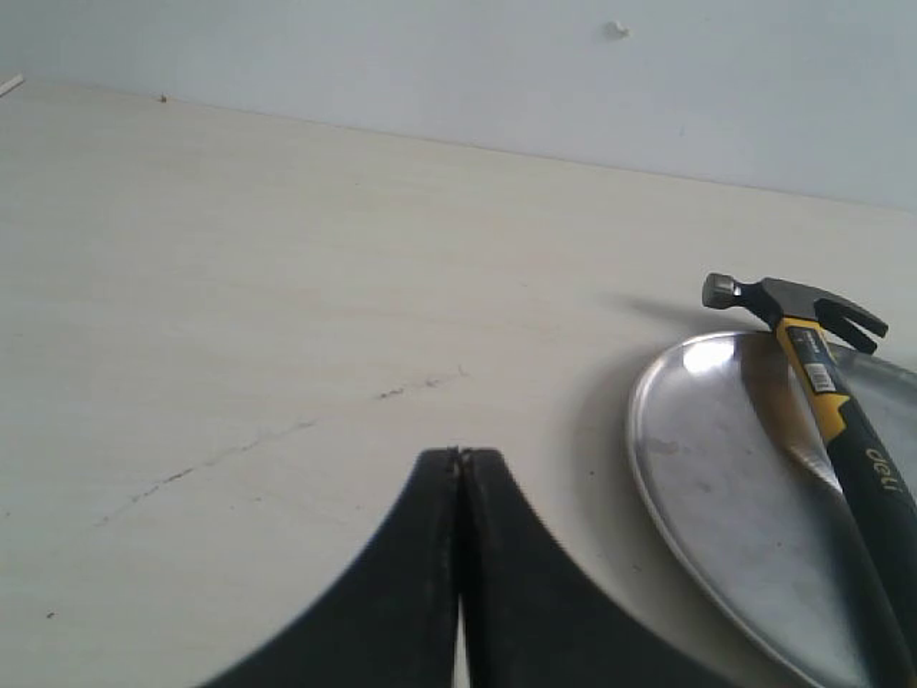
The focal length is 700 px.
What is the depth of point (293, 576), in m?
0.29
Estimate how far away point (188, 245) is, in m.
0.47
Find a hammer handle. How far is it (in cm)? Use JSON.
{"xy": [877, 495], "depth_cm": 33.7}
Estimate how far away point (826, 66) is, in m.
0.63
